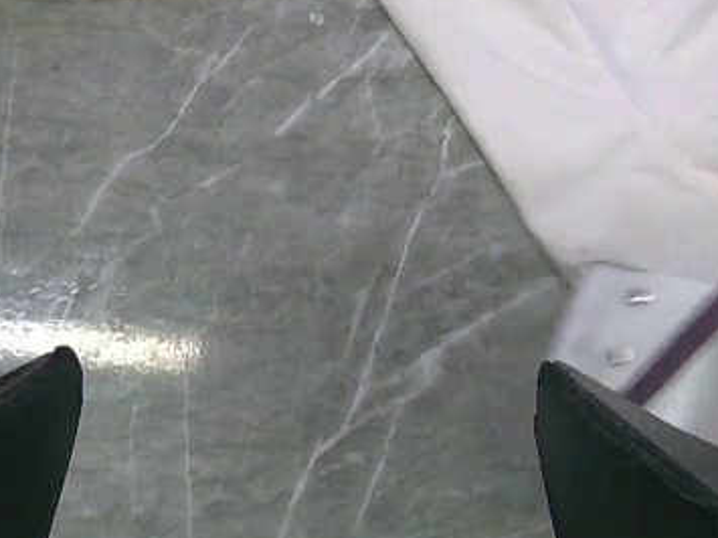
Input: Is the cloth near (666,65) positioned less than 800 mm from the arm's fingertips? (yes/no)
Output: yes
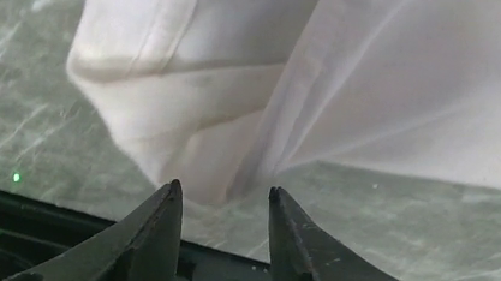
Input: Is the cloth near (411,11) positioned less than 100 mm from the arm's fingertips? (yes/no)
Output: yes
